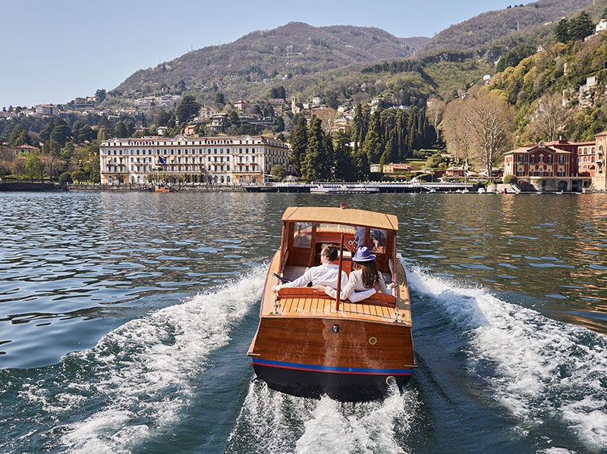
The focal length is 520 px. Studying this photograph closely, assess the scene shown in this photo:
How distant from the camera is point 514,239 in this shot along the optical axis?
29019mm

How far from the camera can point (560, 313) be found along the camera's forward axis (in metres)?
13.6

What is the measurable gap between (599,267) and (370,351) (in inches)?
624

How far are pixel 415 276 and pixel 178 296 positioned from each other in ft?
27.6

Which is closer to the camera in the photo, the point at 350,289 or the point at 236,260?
the point at 350,289

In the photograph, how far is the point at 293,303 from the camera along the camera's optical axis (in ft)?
30.2

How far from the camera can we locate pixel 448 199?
258 ft

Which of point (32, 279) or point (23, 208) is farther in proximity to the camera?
point (23, 208)

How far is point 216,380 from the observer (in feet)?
30.8

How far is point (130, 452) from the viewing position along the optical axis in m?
6.74

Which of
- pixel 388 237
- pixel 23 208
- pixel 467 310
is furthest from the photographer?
pixel 23 208

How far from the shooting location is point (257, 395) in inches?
341

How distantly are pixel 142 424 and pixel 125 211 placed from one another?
5267 centimetres

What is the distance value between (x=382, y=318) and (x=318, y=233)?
5.20m

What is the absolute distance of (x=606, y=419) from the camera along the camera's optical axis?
295 inches

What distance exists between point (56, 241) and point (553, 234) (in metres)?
29.5

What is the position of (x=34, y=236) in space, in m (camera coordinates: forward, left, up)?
(32.73, 16.63, -0.63)

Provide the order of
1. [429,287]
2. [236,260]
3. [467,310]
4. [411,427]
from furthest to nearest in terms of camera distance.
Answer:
[236,260] → [429,287] → [467,310] → [411,427]

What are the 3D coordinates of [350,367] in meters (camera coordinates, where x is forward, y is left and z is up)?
(8.31, -0.76, -2.27)

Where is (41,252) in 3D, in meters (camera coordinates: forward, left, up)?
(26.01, 12.89, -1.29)

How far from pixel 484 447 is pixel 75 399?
20.6 feet

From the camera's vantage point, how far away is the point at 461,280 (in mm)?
18000

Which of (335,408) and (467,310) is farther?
(467,310)
